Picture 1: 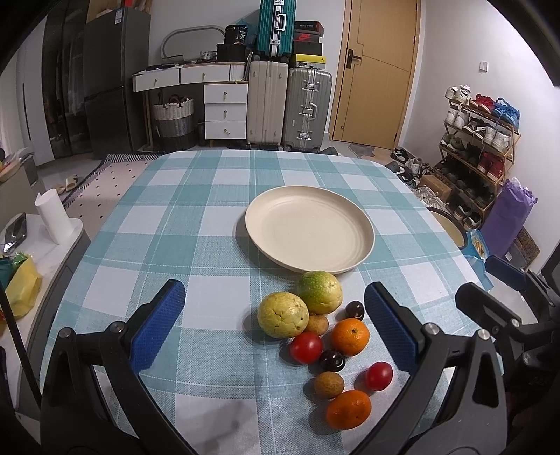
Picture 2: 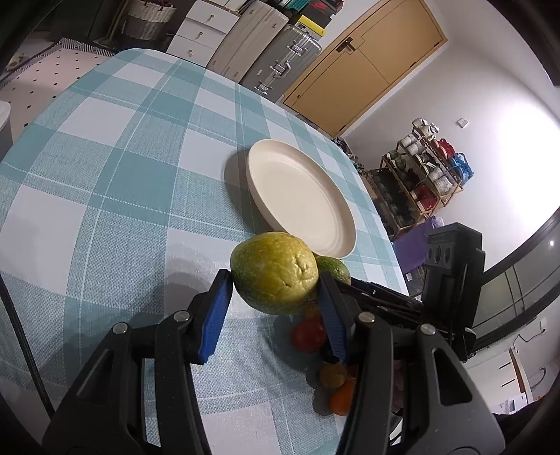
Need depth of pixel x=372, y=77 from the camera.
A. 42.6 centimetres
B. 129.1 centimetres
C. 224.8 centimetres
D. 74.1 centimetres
C. 224.8 centimetres

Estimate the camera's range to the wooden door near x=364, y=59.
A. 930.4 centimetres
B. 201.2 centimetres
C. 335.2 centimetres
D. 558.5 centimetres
B. 201.2 centimetres

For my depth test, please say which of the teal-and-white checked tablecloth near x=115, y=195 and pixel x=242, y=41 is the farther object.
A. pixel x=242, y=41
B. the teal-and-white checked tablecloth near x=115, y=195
A. pixel x=242, y=41

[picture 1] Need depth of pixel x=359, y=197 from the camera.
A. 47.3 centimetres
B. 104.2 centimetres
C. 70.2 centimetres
A. 47.3 centimetres

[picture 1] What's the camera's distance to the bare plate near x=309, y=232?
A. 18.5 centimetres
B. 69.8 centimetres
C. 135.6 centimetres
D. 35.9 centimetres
D. 35.9 centimetres

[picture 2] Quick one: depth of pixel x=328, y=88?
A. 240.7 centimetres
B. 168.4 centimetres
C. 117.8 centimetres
A. 240.7 centimetres

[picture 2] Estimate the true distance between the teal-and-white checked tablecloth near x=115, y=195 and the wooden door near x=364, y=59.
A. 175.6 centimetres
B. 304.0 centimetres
B. 304.0 centimetres

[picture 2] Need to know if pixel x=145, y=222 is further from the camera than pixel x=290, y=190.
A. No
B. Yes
A. No

